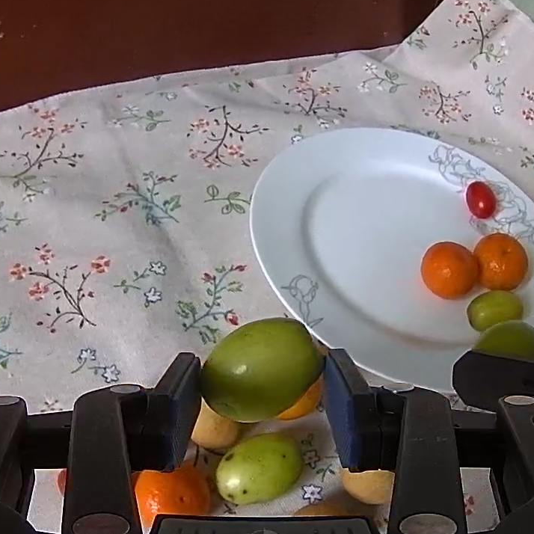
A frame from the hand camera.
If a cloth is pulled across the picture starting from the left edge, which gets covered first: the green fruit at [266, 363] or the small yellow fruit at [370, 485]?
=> the green fruit
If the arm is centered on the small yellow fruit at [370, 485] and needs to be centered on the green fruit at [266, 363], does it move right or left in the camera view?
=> left
